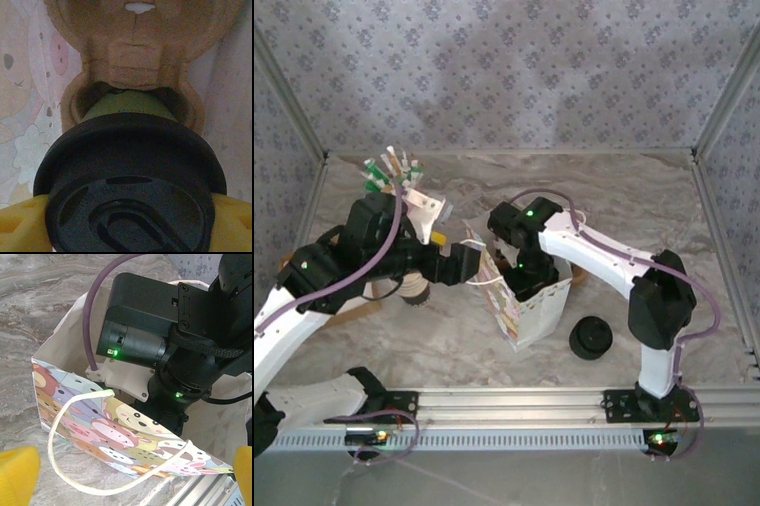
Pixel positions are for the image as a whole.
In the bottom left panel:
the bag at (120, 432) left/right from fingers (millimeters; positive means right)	-16
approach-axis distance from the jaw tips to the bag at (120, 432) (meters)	0.11
